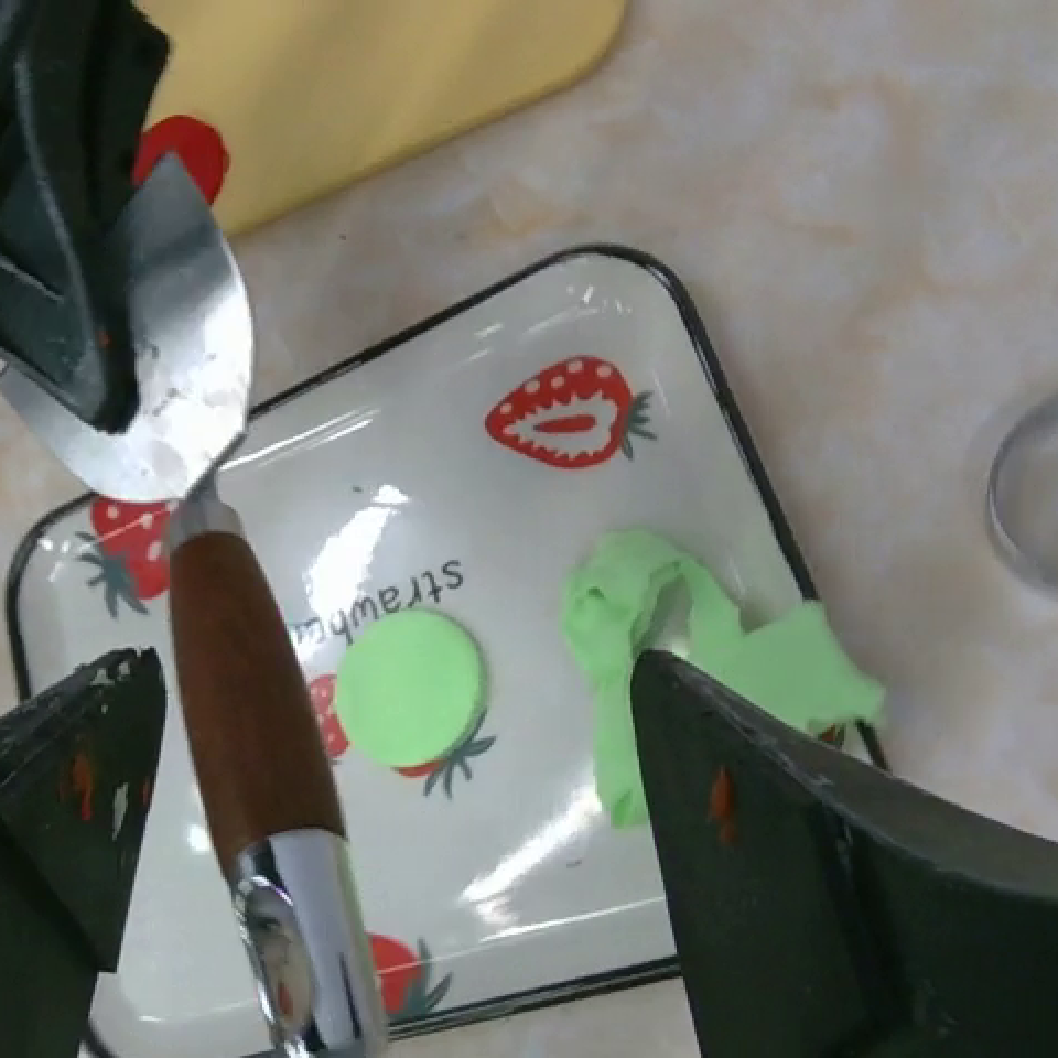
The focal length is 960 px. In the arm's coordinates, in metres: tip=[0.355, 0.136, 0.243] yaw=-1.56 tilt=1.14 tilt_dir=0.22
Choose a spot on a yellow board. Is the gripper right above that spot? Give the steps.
Yellow board: at (329, 82)
Spot straight below the gripper: (651, 718)
Error right in the image ≈ -0.137 m
Error up in the image ≈ 0.305 m
Image right, in the arm's axes = (cos(yaw), sin(yaw)) = (cos(-1.56), sin(-1.56)) = (0.011, -1.000)
Image up, in the arm's axes = (-sin(yaw), cos(yaw)) = (1.000, 0.011)
Move = error right × image right + error up × image up = -0.137 × (0.011, -1.000) + 0.305 × (1.000, 0.011) = (0.303, 0.140) m
Goal = tip + move = (0.355, 0.136) + (0.303, 0.140) = (0.658, 0.276) m
Length of the move = √(0.303² + 0.140²) = 0.334 m
Lined up (within 0.02 m)? 0.334 ≥ 0.02, so no
